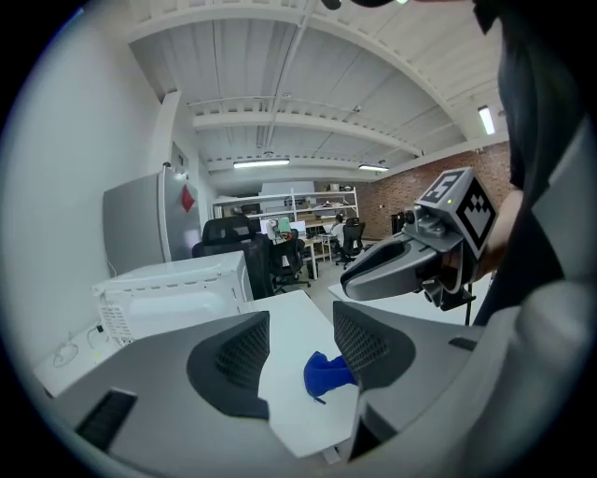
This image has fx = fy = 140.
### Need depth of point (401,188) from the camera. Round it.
155 inches.

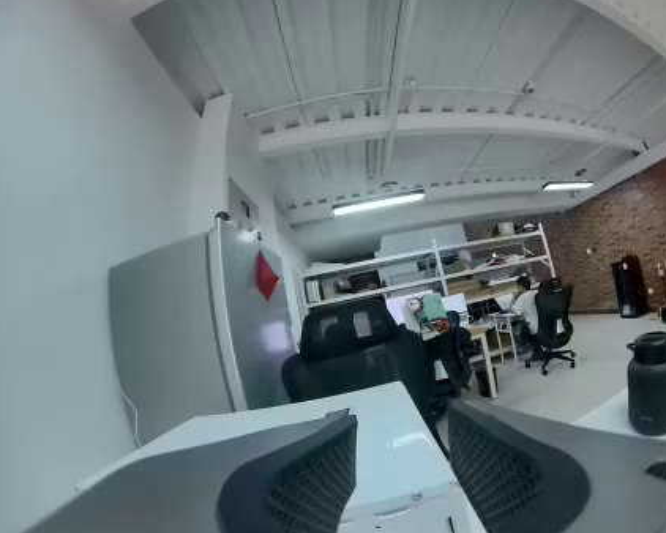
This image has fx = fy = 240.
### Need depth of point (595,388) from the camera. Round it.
43 inches.

